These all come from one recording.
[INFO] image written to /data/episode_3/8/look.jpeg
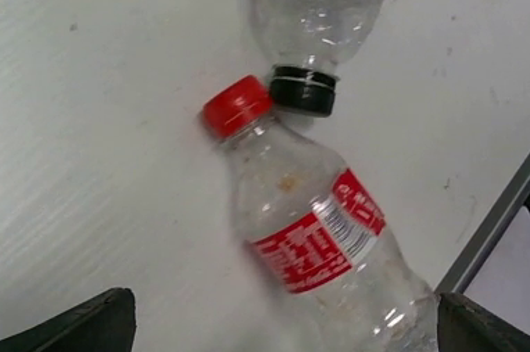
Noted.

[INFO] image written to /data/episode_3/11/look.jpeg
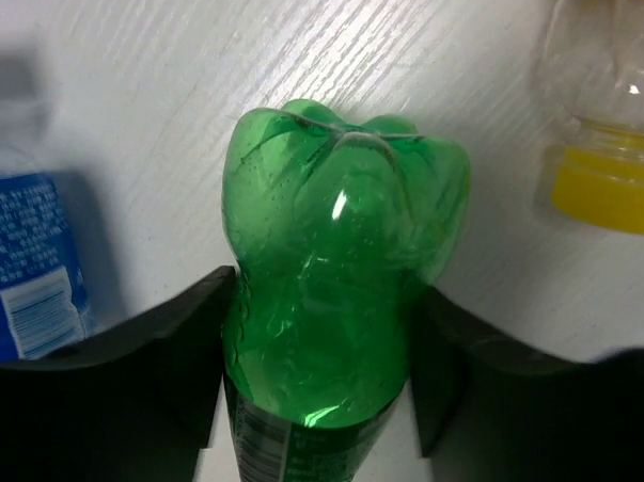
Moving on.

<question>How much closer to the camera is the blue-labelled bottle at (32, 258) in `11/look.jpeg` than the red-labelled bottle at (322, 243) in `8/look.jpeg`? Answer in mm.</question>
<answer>101 mm</answer>
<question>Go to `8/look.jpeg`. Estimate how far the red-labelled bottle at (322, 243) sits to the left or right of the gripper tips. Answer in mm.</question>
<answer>13 mm to the right</answer>
